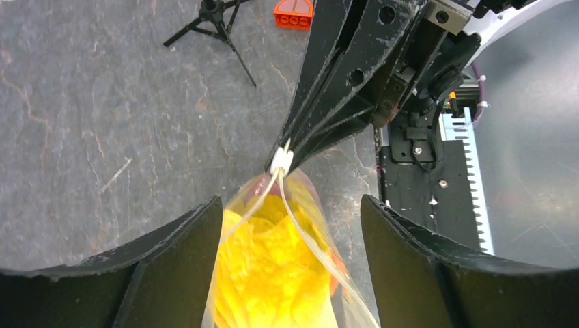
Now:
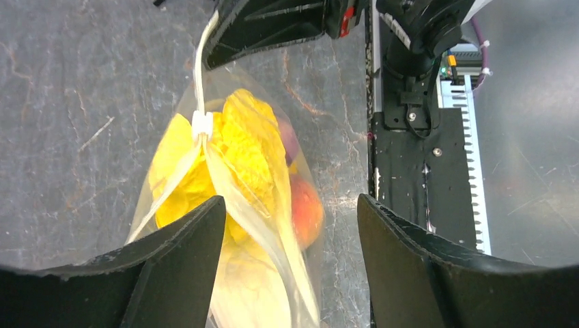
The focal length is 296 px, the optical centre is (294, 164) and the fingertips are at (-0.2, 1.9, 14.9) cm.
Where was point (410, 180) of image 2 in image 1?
[418, 211]
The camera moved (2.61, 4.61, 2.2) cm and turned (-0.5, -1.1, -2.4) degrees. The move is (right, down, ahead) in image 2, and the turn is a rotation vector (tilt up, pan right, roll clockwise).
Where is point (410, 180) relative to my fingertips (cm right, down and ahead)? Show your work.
Match in image 1: (418, 211)
Lens distortion: small
Corrected for the turn = (418, 211) rotated by (0.5, 1.1, 2.4) degrees = (423, 214)
Shift in y = 214 - 180 = 34 px
Pixels from centre = 214 - 164 = 50 px
Depth = (focal length × move down - pixels from centre × move ahead) / shift = (296 × 4.61 - 50 × 2.2) / 34 = (1364.56 - 110) / 34 = 1254.56 / 34 = 36.9 cm
Right of the camera = (x - centre x) × depth / focal length = (410 - 294) × 36.9 / 296 = 14.5 cm
Down from the camera = (y - centre y) × depth / focal length = (180 - 164) × 36.9 / 296 = 2.0 cm
From the fingertips = (right, down, depth) - fingertips = (14.5, 2.0, 36.9) - (-0.2, 1.9, 14.9) = (14.7, 0.1, 22.0) cm
Between the fingers? no
